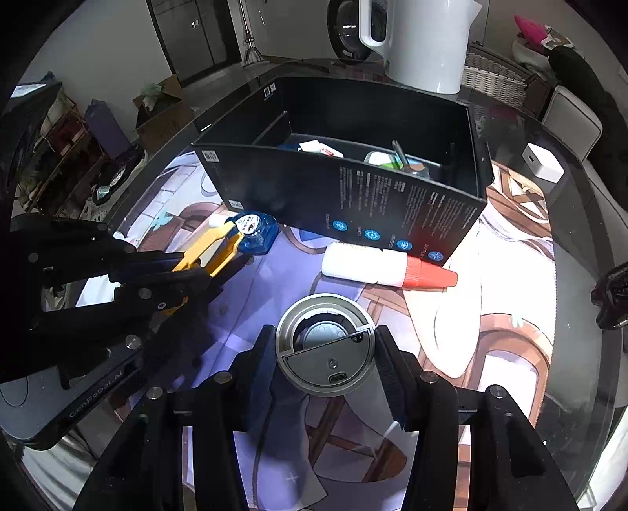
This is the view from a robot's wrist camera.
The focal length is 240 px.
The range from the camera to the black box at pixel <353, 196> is 12.3 cm.
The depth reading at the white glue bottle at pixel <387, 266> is 13.8 cm.
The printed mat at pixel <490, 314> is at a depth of 13.8 cm.
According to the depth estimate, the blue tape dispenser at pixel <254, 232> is 15.6 cm from the camera.
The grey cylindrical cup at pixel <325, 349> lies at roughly 11.4 cm from the camera.
